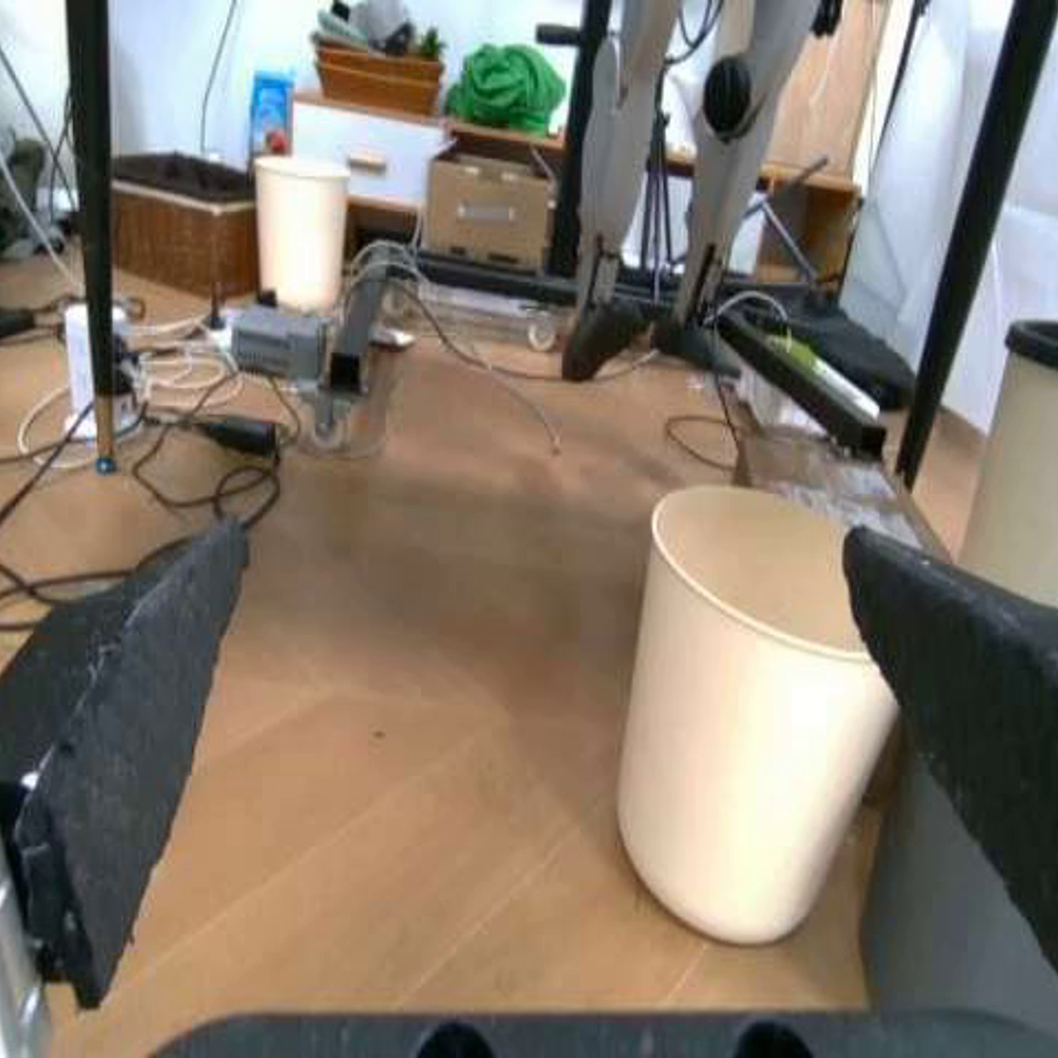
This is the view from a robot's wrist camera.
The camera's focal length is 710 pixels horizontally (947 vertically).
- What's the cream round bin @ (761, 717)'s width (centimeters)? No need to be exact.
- It measures about 19 cm.
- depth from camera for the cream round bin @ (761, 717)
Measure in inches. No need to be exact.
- Around 20 in.
